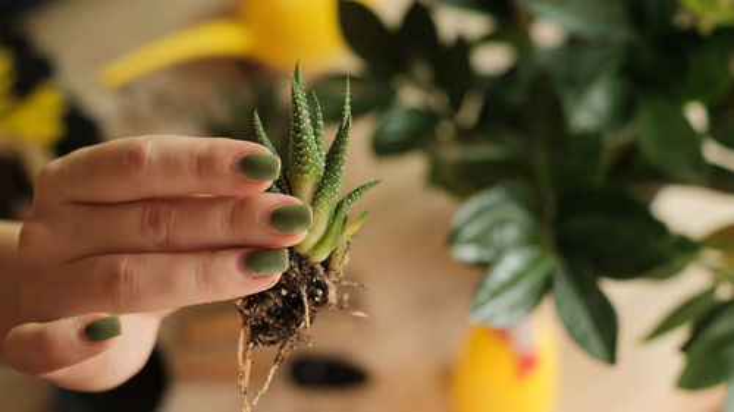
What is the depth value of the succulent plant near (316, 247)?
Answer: That's 30.0 cm.
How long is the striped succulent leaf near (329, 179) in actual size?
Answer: Roughly 5.2 cm at its longest.
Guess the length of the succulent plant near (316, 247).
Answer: Looks like 10.2 cm.
